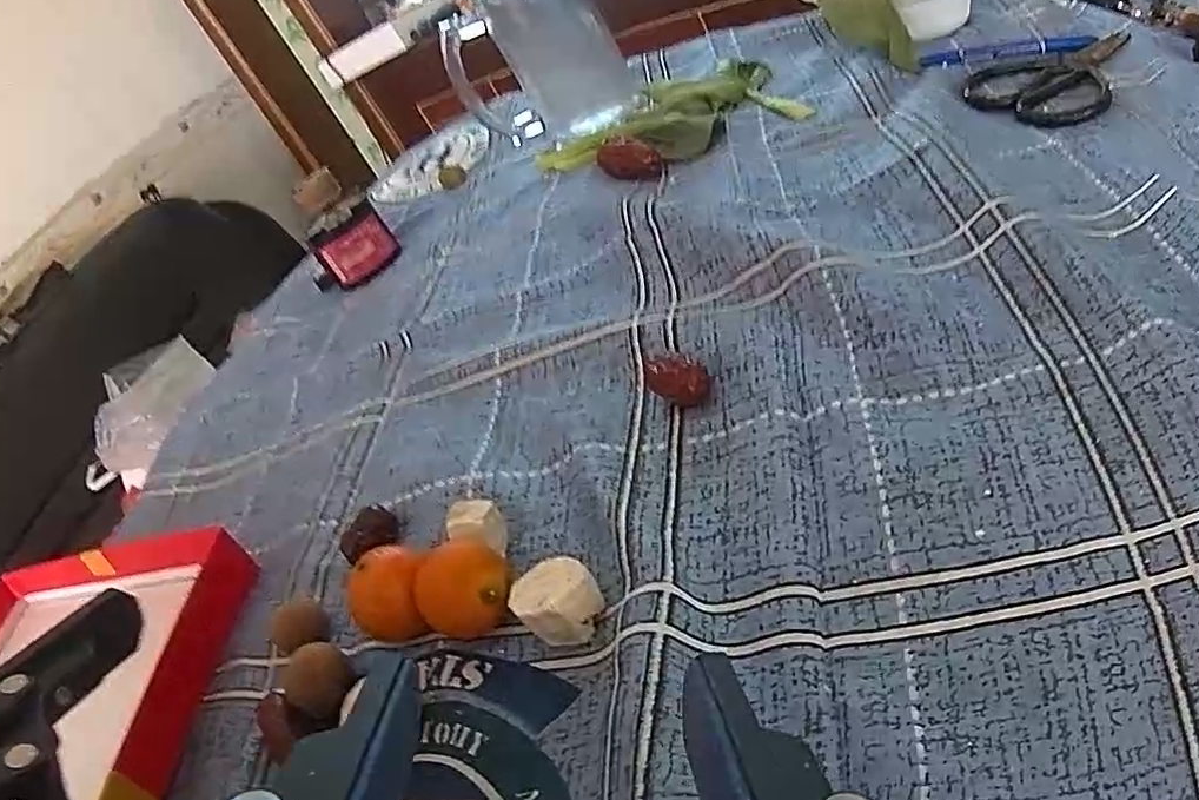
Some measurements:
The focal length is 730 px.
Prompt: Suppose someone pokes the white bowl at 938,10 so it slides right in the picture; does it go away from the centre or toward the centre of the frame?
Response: away from the centre

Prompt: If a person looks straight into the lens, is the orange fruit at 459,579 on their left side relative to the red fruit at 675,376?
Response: no

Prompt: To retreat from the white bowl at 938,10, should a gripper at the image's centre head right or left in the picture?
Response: left

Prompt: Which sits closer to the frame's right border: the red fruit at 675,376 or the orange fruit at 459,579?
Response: the red fruit

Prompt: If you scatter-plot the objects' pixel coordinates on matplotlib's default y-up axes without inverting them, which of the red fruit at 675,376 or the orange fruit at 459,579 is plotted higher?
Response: the orange fruit

